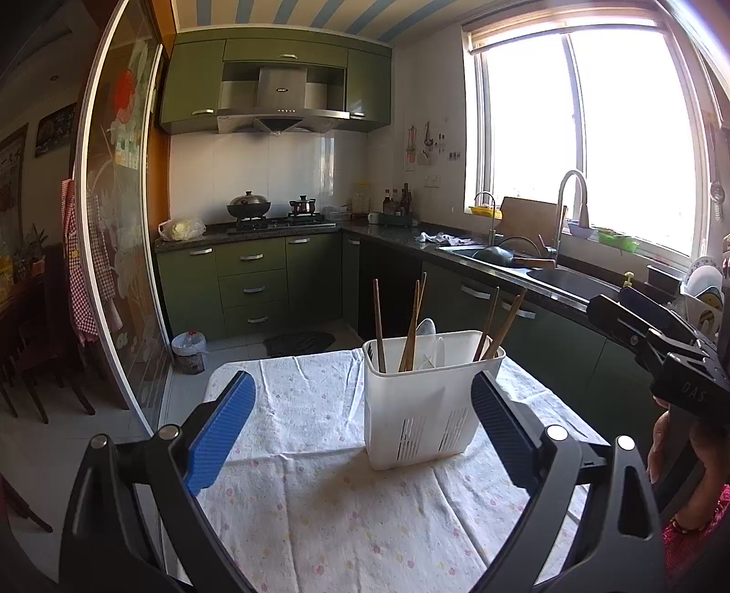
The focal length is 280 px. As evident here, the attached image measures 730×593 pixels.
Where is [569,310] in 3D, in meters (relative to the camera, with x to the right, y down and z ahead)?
(0.546, 0.031, 0.598)

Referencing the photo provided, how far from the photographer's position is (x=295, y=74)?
1.556 meters

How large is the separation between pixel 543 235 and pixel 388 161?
1472 millimetres

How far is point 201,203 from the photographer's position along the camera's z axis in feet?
6.125

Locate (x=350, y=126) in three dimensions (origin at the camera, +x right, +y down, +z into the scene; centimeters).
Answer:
(-10.6, -145.4, 205.2)

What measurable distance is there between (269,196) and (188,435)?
2.338 metres

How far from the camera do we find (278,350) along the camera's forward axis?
1861mm

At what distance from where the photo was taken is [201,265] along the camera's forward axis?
1561mm

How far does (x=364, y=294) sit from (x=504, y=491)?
60.48 inches

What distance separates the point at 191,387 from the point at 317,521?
154.2 cm

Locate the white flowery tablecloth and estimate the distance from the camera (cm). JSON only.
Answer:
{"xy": [319, 511], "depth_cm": 24.1}

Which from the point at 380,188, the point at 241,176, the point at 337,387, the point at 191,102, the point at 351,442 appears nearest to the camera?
the point at 351,442

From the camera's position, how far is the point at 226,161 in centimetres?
184.8

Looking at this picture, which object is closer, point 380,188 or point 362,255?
point 362,255

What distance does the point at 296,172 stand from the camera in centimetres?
214.6

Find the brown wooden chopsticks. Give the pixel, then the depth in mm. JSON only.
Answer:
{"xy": [413, 319], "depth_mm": 290}

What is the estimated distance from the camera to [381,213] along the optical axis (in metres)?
2.035

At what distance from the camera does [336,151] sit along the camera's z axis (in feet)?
7.332

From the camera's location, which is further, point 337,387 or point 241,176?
point 241,176
